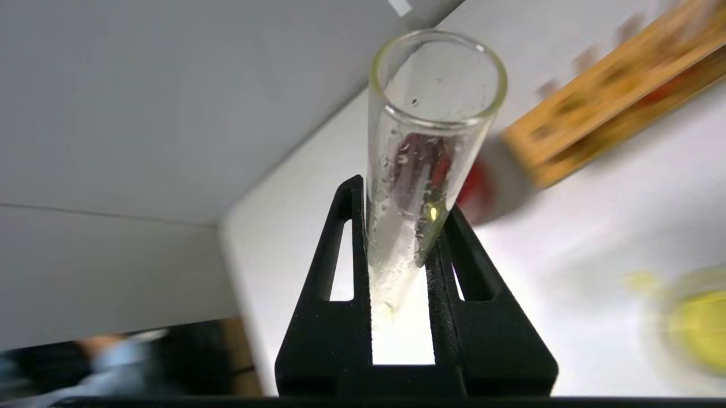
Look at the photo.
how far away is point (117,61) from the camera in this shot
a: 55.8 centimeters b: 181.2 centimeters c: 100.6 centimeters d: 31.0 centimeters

d

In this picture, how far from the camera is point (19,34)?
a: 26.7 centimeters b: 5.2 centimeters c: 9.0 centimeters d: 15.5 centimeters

a

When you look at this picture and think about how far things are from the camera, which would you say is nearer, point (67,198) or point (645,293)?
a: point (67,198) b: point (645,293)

b

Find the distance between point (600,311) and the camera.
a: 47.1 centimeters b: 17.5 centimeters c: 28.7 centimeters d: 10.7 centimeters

c

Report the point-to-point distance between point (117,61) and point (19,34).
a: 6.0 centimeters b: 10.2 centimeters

a

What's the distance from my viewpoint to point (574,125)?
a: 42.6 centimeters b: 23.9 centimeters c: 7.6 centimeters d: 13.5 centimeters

b

